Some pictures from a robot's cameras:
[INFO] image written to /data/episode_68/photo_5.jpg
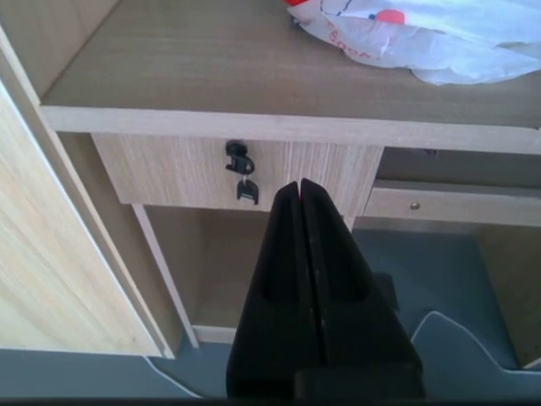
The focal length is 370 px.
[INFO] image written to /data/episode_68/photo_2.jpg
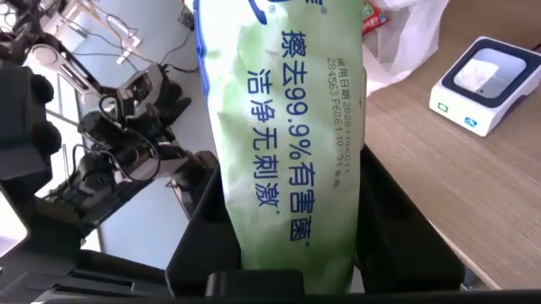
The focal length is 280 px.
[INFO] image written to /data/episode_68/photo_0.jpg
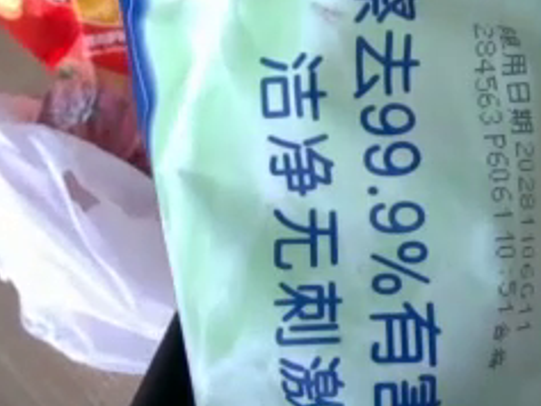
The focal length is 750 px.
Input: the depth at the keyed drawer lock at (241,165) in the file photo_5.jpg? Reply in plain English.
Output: Seen from the camera, the keyed drawer lock at (241,165) in the file photo_5.jpg lies at a depth of 37 centimeters.
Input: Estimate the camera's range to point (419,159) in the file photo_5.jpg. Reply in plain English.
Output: As far as I can tell, point (419,159) in the file photo_5.jpg is 43 centimeters from the camera.
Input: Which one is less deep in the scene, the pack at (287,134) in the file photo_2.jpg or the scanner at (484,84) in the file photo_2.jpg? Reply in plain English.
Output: Looking at the pack at (287,134) in the file photo_2.jpg and the scanner at (484,84) in the file photo_2.jpg, what sits nearer the lens is the pack.
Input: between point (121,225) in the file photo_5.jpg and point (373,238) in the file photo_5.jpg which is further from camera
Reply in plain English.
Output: From the camera's viewpoint, the farther of point (121,225) in the file photo_5.jpg and point (373,238) in the file photo_5.jpg is point (373,238) in the file photo_5.jpg.
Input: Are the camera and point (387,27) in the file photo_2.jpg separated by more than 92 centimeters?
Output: no
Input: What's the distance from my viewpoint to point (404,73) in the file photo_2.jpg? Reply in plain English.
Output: The camera depth at point (404,73) in the file photo_2.jpg is 47 centimeters.
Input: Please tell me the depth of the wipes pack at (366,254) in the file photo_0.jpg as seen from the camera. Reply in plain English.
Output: Looking through the camera, the wipes pack at (366,254) in the file photo_0.jpg is about 7 centimeters away.
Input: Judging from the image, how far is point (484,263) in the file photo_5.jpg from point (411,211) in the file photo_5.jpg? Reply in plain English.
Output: The real-world distance between point (484,263) in the file photo_5.jpg and point (411,211) in the file photo_5.jpg is approximately 82 centimeters.
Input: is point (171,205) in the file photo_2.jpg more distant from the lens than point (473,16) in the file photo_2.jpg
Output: yes
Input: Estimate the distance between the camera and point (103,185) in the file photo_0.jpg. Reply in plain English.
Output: The camera depth at point (103,185) in the file photo_0.jpg is 40 centimeters.
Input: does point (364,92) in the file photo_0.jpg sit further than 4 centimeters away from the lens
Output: yes
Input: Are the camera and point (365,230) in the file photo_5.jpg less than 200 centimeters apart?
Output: yes
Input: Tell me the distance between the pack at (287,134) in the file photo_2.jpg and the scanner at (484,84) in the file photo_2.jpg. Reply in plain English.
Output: Measured point to point, the pack at (287,134) in the file photo_2.jpg and the scanner at (484,84) in the file photo_2.jpg are 45 centimeters apart.
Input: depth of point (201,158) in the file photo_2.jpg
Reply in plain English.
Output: Point (201,158) in the file photo_2.jpg has a depth from the camera of 76 centimeters.
